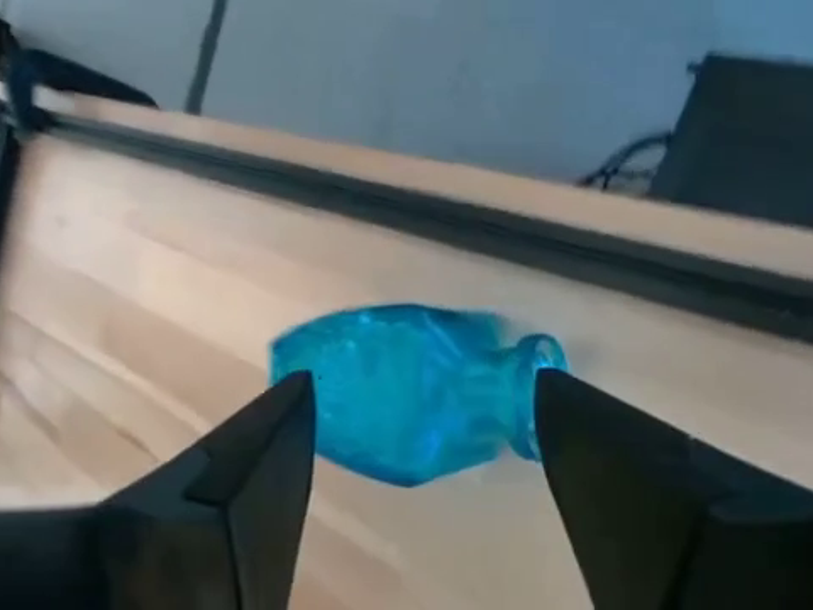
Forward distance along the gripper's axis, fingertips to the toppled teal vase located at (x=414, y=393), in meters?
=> 0.085 meters
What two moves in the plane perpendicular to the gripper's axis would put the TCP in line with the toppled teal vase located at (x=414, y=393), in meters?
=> 0.006 meters right; 0.049 meters down
